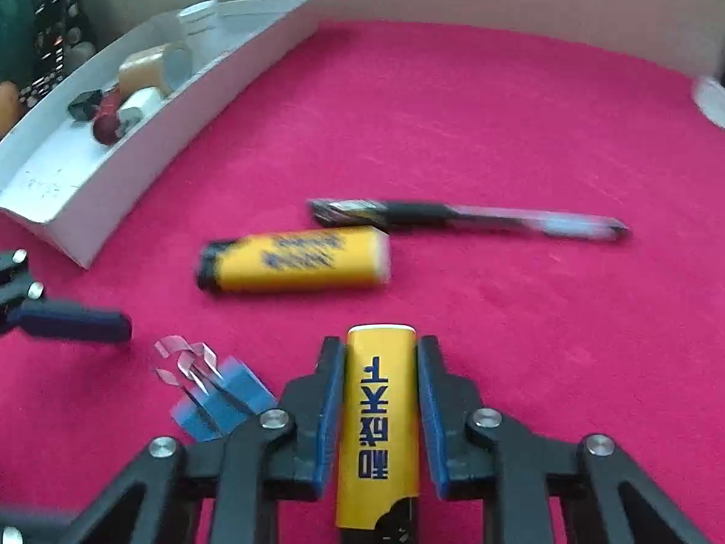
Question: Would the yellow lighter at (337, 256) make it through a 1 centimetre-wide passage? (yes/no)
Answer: No

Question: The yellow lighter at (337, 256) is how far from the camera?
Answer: About 14.1 centimetres

